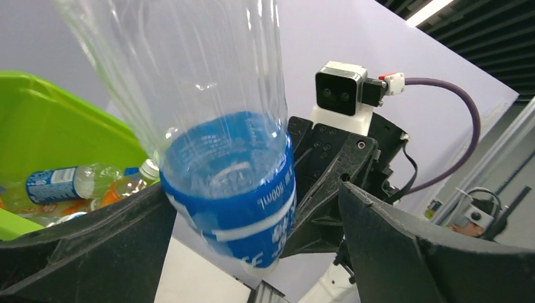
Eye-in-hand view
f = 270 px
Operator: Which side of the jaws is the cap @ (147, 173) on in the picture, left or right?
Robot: Left.
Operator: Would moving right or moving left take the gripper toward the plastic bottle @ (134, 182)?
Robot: Left.
